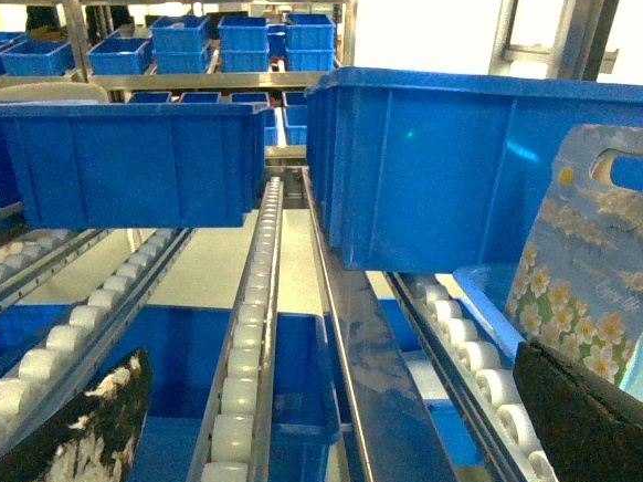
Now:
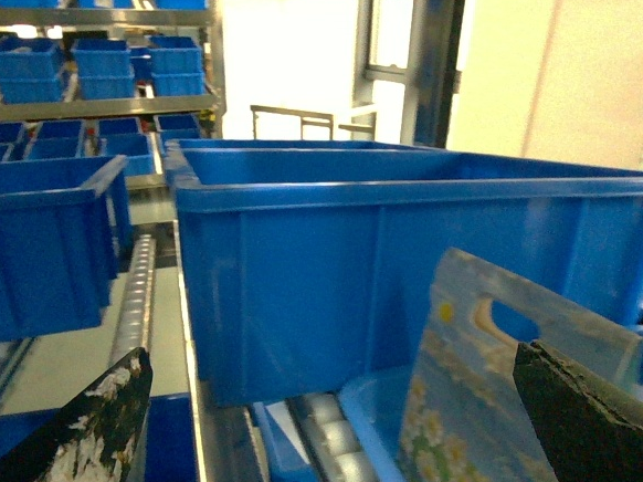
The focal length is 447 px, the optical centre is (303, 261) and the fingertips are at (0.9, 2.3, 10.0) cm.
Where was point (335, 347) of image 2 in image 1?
[455, 227]
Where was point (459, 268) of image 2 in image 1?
[584, 136]
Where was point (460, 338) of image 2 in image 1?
[576, 193]
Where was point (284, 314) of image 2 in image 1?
[413, 190]
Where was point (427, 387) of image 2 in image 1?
[538, 249]
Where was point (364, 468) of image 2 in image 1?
[467, 327]
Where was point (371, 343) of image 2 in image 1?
[488, 232]
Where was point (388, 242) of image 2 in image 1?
[515, 137]
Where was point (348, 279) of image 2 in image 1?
[474, 166]
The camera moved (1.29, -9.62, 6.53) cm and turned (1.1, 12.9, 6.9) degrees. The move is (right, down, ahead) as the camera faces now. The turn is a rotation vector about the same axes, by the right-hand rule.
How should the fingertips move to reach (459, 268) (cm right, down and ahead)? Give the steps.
Match in image 1: (584, 136)
Lens distortion: small
With the camera's turn undone = (584, 136) rotated by (-1.1, -12.9, -6.9) degrees = (444, 133)
Parallax in y = 133 - 268 = -135 px
Pixels from centre = 133 - 261 = -128 px
Depth = (focal length × move down - pixels from centre × move ahead) / parallax = (447 × (-9.62) - (-128) × 6.53) / (-135) = (-4300.14 - (-835.84)) / (-135) = -3464.3 / (-135) = 25.7 cm
Right of the camera = (x - centre x) × depth / focal length = (459 - 303) × 25.7 / 447 = 9.0 cm
Down from the camera = (y - centre y) × depth / focal length = (268 - 261) × 25.7 / 447 = 0.4 cm
Offset = (right, down, depth) - fingertips = (9.0, 0.4, 25.7) - (0.9, 2.3, 10.0) = (8.1, -1.9, 15.7) cm
Would closing now pinch that exact spot? no
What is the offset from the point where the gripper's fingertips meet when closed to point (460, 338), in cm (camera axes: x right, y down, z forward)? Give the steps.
Match in image 1: (576, 193)
Lens distortion: small
With the camera's turn undone = (576, 193) rotated by (-1.1, -12.9, -6.9) degrees = (444, 185)
Parallax in y = 185 - 338 = -153 px
Pixels from centre = 185 - 261 = -76 px
Depth = (focal length × move down - pixels from centre × move ahead) / parallax = (447 × (-9.62) - (-76) × 6.53) / (-153) = (-4300.14 - (-496.28)) / (-153) = -3803.86 / (-153) = 24.9 cm
Right of the camera = (x - centre x) × depth / focal length = (460 - 303) × 24.9 / 447 = 8.7 cm
Down from the camera = (y - centre y) × depth / focal length = (338 - 261) × 24.9 / 447 = 4.3 cm
Offset = (right, down, depth) - fingertips = (8.7, 4.3, 24.9) - (0.9, 2.3, 10.0) = (7.8, 2.0, 14.9) cm
Would closing now pinch that exact spot? no
